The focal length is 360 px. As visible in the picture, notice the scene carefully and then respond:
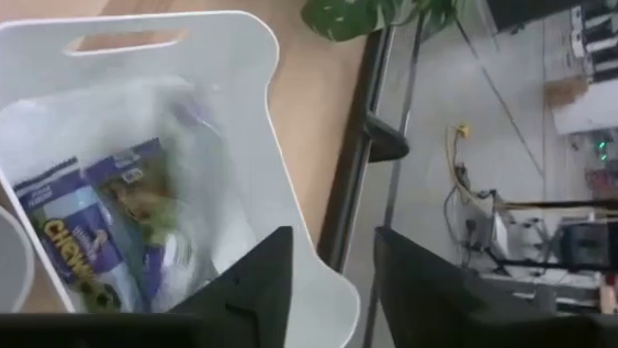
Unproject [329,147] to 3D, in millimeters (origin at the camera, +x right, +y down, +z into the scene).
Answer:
(20, -25, 343)

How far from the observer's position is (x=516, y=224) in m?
2.990

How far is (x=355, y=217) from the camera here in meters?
0.327

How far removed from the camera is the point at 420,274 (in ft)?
0.244

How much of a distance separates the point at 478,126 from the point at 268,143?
3.422m

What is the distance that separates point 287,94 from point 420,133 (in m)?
2.388

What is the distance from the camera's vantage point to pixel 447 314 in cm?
6.3

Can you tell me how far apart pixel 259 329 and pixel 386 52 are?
0.401 m

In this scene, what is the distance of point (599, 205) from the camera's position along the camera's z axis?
107.79 inches

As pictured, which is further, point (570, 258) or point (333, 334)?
point (570, 258)

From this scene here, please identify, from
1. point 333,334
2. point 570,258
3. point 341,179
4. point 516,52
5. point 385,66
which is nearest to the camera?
point 333,334

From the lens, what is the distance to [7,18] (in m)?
0.172

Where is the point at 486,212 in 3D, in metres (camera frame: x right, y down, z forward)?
(1.493, 0.324, 3.022)

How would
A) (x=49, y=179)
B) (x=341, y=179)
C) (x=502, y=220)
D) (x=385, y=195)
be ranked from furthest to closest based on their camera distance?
(x=502, y=220)
(x=385, y=195)
(x=341, y=179)
(x=49, y=179)

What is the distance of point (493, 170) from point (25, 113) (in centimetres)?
363.9

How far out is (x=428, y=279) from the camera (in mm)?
72

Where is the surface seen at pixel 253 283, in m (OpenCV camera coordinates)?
(-0.011, 0.021, 0.068)

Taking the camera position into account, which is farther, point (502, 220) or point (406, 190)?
point (502, 220)

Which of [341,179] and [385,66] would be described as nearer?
[341,179]

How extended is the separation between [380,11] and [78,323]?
1.047ft

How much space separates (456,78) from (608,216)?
155.4 cm

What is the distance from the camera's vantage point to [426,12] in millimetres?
310

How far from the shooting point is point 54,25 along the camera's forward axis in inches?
4.83
